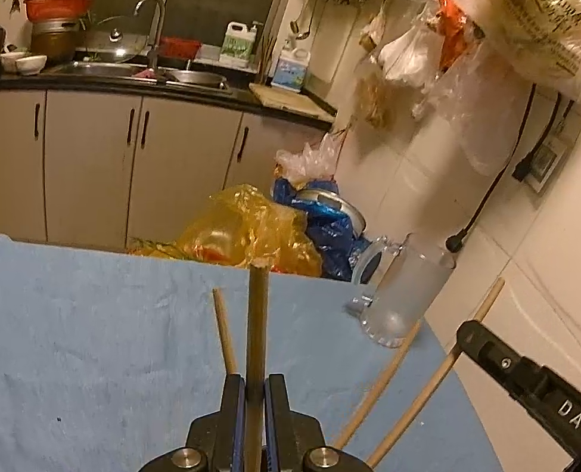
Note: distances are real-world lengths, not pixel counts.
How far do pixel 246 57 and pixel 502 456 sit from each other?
1.811m

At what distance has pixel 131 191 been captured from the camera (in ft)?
4.373

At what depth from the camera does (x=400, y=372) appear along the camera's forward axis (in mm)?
464

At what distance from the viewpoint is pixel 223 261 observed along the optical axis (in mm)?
766

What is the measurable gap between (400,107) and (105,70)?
1.142 m

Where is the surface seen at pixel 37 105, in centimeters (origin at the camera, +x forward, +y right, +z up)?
(103.4, -87.9, 51.1)

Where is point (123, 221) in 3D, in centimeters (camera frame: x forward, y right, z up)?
(139.3, -67.9, 7.5)

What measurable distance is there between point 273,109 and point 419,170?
0.642 m

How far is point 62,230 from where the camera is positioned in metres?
1.335

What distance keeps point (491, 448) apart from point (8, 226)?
175.4 cm

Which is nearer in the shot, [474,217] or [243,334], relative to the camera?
[243,334]

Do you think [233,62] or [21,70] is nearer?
[21,70]

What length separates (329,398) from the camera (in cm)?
38.6

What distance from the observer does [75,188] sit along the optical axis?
1.254m

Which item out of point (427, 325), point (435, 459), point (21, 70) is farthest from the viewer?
point (21, 70)

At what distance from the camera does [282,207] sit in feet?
3.071

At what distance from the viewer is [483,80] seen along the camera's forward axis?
551 millimetres

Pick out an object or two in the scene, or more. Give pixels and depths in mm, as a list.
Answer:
- blue cloth-covered table (49, 370): 287 mm
